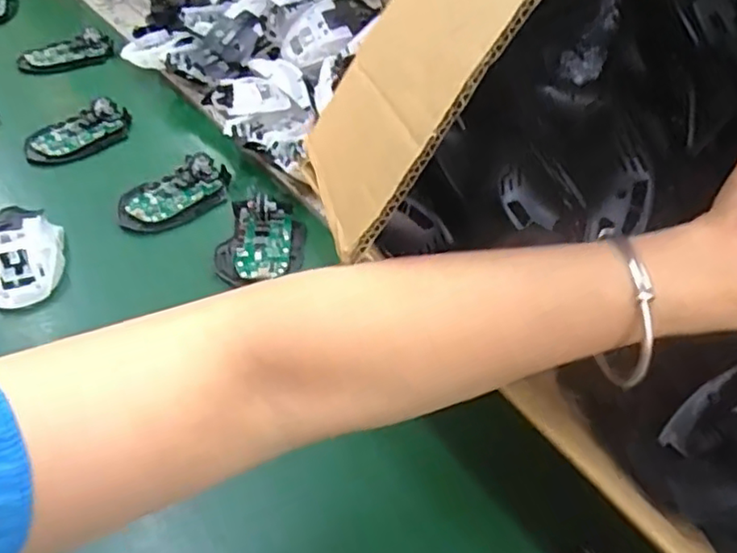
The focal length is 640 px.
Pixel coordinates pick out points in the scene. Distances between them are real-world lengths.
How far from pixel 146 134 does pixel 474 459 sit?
1.685 ft

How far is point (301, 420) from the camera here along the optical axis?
263mm

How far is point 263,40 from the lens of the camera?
2.414 feet

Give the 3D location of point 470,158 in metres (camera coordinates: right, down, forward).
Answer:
(0.061, -0.070, 0.378)

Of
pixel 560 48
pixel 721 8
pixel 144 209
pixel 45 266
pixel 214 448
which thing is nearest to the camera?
pixel 214 448

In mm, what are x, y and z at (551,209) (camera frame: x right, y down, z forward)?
(113, -42, 392)

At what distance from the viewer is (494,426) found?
1.378 ft

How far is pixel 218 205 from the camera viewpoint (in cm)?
62.5

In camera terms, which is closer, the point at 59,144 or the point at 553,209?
the point at 553,209

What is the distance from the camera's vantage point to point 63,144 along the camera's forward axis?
66.9 cm

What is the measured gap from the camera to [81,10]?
0.914 meters

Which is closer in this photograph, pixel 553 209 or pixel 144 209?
pixel 553 209

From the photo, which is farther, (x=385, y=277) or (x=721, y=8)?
(x=721, y=8)

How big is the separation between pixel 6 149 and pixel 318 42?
0.347 m

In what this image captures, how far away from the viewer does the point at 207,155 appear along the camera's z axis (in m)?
0.646

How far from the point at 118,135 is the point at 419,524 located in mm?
521

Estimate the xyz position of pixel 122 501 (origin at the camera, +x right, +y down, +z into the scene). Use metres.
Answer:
(-0.093, 0.085, 0.246)

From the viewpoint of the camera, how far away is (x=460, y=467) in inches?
16.45

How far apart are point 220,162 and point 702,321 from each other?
507 millimetres

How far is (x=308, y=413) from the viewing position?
262 mm

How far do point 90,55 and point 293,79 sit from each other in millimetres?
308

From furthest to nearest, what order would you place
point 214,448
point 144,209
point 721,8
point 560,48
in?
point 144,209, point 560,48, point 721,8, point 214,448

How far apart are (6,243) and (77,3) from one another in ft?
1.860
